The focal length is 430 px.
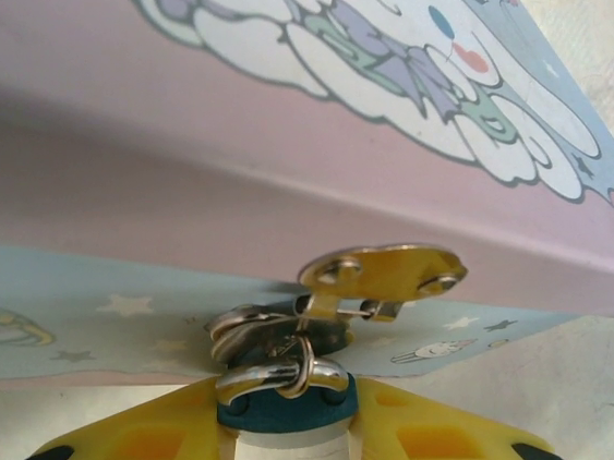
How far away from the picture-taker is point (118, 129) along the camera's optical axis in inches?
1.38

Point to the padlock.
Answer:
(288, 399)

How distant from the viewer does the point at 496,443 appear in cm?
6.4

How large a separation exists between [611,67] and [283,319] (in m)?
0.455

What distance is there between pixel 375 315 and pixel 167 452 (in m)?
0.040

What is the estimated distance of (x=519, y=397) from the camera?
9.93 inches

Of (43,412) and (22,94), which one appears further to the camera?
(43,412)

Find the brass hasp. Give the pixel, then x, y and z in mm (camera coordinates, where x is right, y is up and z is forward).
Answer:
[383, 271], at (10, -6, 59)

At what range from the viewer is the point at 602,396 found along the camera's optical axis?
310mm

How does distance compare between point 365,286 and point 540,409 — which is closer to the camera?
point 365,286

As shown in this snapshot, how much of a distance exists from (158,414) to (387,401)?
0.134 feet

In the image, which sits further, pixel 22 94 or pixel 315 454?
pixel 315 454

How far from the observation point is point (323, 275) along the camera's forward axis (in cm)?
5.8

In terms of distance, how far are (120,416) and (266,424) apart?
0.025 meters

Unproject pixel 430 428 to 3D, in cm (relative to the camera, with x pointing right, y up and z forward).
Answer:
(2.0, -3.3, 7.1)

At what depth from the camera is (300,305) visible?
6.6 centimetres

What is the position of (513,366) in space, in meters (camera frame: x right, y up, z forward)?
(0.120, -0.080, 0.252)

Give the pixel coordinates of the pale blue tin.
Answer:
(272, 140)

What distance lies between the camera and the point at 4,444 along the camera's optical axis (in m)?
0.111

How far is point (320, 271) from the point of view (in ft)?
0.187
